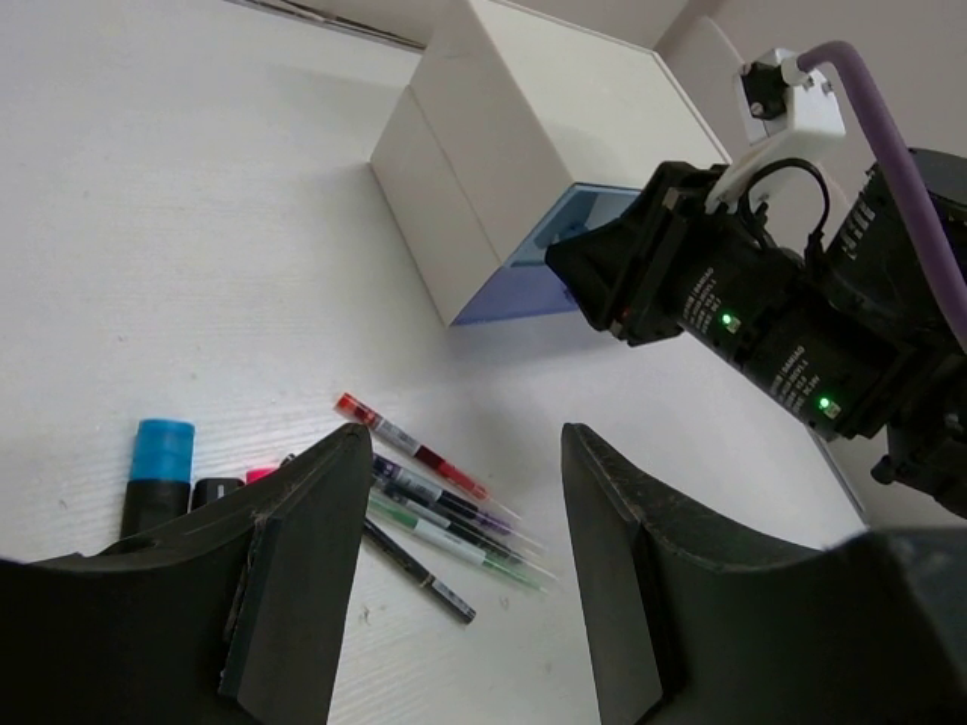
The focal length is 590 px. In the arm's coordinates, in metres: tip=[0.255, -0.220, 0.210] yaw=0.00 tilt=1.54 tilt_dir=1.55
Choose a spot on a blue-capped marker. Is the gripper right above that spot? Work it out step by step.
Blue-capped marker: pixel (159, 453)
Going straight down, the gripper lands at: (271, 616)
Offset right in the picture ≈ -0.071 m
Offset up in the picture ≈ 0.061 m
Picture right, in the arm's axes = (cos(yaw), sin(yaw)) = (cos(0.00), sin(0.00)) = (1.000, 0.000)
Picture up, in the arm's axes = (-sin(yaw), cos(yaw)) = (0.000, 1.000)
Move = offset right × picture right + offset up × picture up = -0.071 × (1.000, 0.000) + 0.061 × (0.000, 1.000) = (-0.071, 0.061) m
New position = tip + move = (0.255, -0.220) + (-0.071, 0.061) = (0.184, -0.159) m
Length of the move = √((-0.071)² + 0.061²) = 0.094 m
Lined up (within 0.02 m)? 0.094 ≥ 0.02, so no
